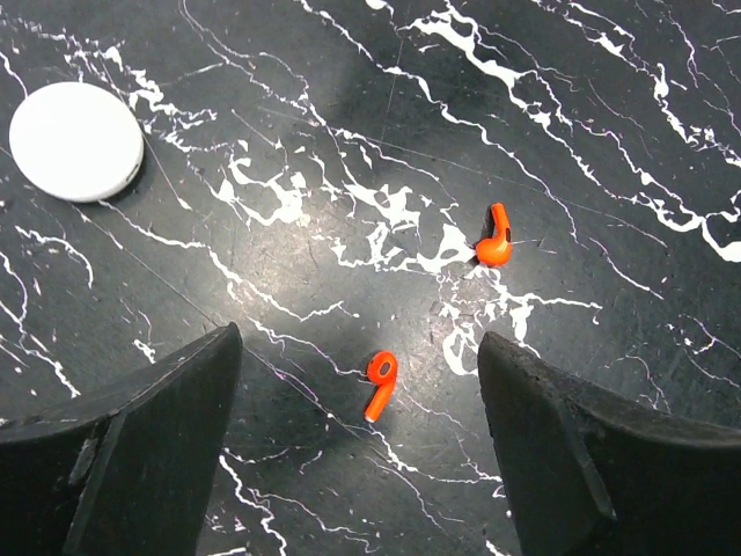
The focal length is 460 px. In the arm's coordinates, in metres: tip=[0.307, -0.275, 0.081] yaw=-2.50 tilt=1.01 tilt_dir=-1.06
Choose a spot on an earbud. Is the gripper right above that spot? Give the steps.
Earbud: at (384, 365)
Going straight down, the gripper lands at: (331, 338)
Offset right in the picture ≈ 0.023 m
Offset up in the picture ≈ -0.012 m
Picture right, in the arm's axes = (cos(yaw), sin(yaw)) = (cos(-2.50), sin(-2.50)) = (-0.801, -0.598)
Picture up, in the arm's axes = (-sin(yaw), cos(yaw)) = (0.598, -0.801)
Move = offset right * picture right + offset up * picture up = 0.023 * (-0.801, -0.598) + (-0.012) * (0.598, -0.801) = (-0.026, -0.004) m
Goal = tip + move = (0.307, -0.275) + (-0.026, -0.004) = (0.281, -0.279) m
Length of the move = sqrt((-0.026)^2 + (-0.004)^2) = 0.026 m
Lined up (within 0.02 m)? 0.026 >= 0.02, so no
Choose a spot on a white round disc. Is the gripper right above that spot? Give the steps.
White round disc: at (75, 138)
Going straight down, the gripper lands at: (331, 338)
Offset right in the picture ≈ -0.109 m
Offset up in the picture ≈ 0.079 m
Picture right, in the arm's axes = (cos(yaw), sin(yaw)) = (cos(-2.50), sin(-2.50)) = (-0.801, -0.598)
Picture up, in the arm's axes = (-sin(yaw), cos(yaw)) = (0.598, -0.801)
Move = offset right * picture right + offset up * picture up = -0.109 * (-0.801, -0.598) + 0.079 * (0.598, -0.801) = (0.135, 0.002) m
Goal = tip + move = (0.307, -0.275) + (0.135, 0.002) = (0.442, -0.273) m
Length of the move = sqrt(0.135^2 + 0.002^2) = 0.135 m
Lined up (within 0.02 m)? 0.135 >= 0.02, so no
